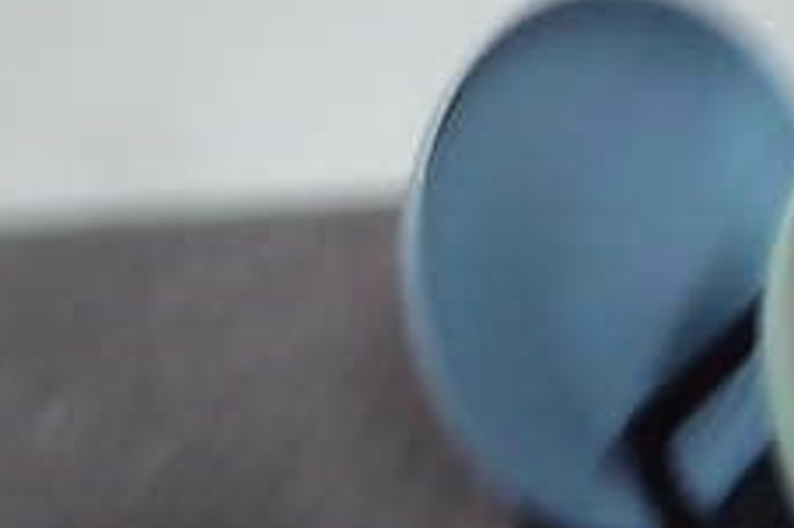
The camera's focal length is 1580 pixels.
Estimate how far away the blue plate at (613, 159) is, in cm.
55.4
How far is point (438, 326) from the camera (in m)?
0.508
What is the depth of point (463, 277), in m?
0.521
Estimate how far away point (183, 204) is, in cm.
92.1
